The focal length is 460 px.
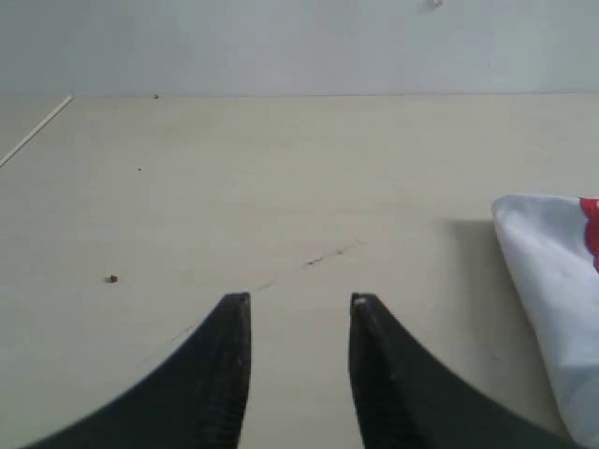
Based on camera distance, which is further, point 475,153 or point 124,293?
point 475,153

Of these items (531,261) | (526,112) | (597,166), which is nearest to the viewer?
(531,261)

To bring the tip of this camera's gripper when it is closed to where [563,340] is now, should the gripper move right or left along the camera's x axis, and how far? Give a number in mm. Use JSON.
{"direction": "right", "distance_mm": 159}

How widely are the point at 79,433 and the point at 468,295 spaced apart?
33.2cm

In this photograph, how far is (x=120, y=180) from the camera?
0.50 metres

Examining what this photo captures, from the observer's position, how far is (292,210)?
44.4 cm

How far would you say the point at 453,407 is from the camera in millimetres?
69

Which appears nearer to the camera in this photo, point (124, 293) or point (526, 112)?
point (124, 293)

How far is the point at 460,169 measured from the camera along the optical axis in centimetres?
49.7

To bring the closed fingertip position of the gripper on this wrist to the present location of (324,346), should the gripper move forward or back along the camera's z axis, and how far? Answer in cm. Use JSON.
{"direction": "forward", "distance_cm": 19.4}

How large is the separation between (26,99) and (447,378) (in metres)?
0.76

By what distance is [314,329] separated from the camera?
32.6 cm

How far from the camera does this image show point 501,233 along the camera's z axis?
38.1 cm

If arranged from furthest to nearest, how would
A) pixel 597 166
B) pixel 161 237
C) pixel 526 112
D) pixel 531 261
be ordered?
pixel 526 112 > pixel 597 166 > pixel 161 237 > pixel 531 261

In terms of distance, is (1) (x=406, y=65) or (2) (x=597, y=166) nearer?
(2) (x=597, y=166)

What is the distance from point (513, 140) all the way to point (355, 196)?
224mm

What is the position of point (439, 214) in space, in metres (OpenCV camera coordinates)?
(0.133, 0.010, 0.433)

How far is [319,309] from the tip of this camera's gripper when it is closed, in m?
0.23

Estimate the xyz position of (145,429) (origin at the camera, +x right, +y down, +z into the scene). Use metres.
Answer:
(-0.020, 0.030, 0.062)

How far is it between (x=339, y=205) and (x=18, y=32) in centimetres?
51.1

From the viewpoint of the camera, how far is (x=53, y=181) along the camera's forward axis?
500 millimetres

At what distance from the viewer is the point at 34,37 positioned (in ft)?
2.08

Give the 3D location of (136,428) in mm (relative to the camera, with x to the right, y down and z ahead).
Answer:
(-22, 30, 62)

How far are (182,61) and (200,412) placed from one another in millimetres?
633

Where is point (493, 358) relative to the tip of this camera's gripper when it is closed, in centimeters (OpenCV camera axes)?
(12.7, 7.0, 18.5)

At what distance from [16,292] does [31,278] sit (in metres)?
0.02

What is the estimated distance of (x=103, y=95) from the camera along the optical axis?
0.69 meters
